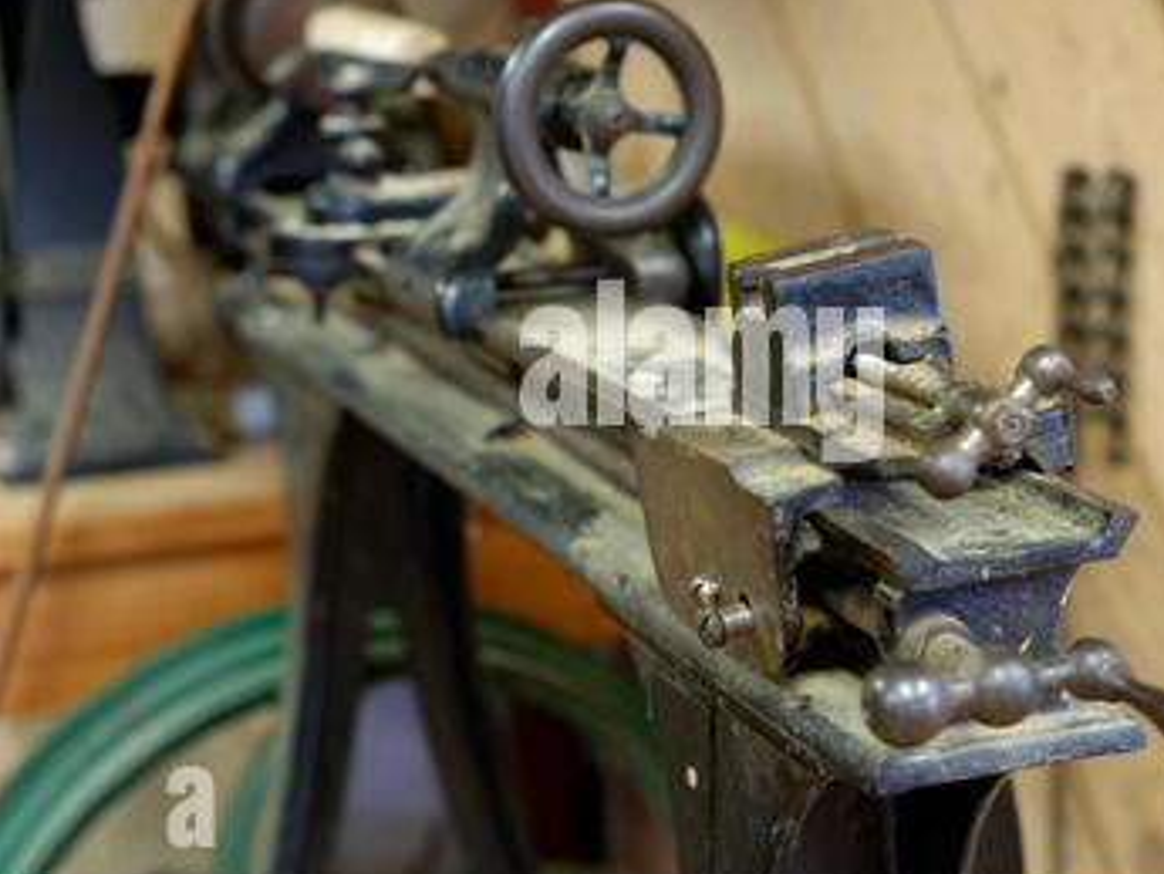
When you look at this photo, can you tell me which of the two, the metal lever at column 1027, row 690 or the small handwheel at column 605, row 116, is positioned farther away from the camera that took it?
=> The small handwheel
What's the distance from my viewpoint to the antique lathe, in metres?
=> 1.61 meters
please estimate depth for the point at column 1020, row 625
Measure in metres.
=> 1.50 meters
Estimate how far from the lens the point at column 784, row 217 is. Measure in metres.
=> 2.56 meters
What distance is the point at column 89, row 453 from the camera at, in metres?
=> 2.62 meters
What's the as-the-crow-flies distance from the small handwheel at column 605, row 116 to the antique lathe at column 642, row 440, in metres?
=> 0.23 meters
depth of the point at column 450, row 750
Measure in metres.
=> 2.40 meters
